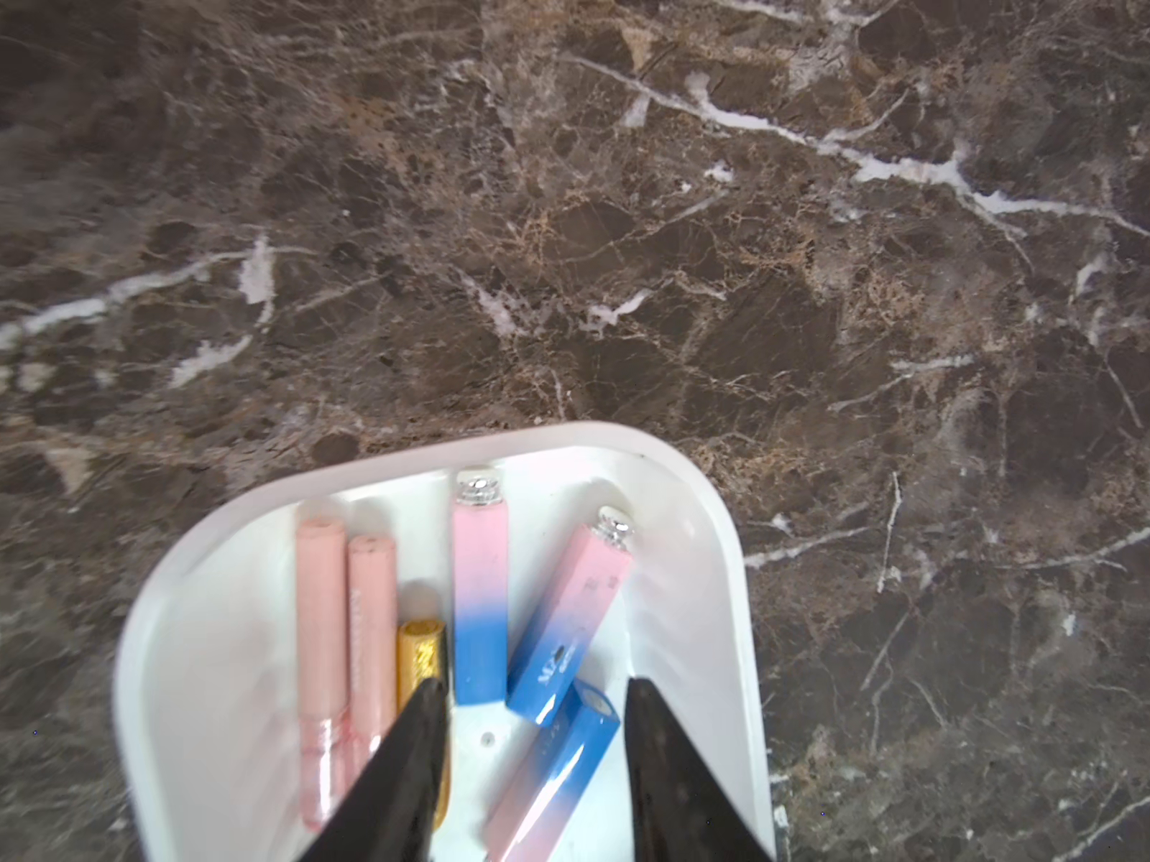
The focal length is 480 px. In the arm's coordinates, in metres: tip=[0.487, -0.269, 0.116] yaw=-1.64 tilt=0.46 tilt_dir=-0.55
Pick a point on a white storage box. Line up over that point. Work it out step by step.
White storage box: at (208, 654)
Going straight down, the gripper lands at: (487, 566)
Error right in the picture ~ -0.082 m
Error up in the picture ~ -0.012 m
Picture right, in the arm's axes = (cos(yaw), sin(yaw)) = (cos(-1.64), sin(-1.64)) = (-0.069, -0.998)
Picture up, in the arm's axes = (-sin(yaw), cos(yaw)) = (0.998, -0.069)
Move = error right * picture right + error up * picture up = -0.082 * (-0.069, -0.998) + (-0.012) * (0.998, -0.069) = (-0.006, 0.083) m
Target = tip + move = (0.487, -0.269) + (-0.006, 0.083) = (0.481, -0.186) m
Distance to move = sqrt((-0.006)**2 + 0.083**2) = 0.083 m
Lined up to begin with (within 0.02 m)? 0.083 >= 0.02, so no
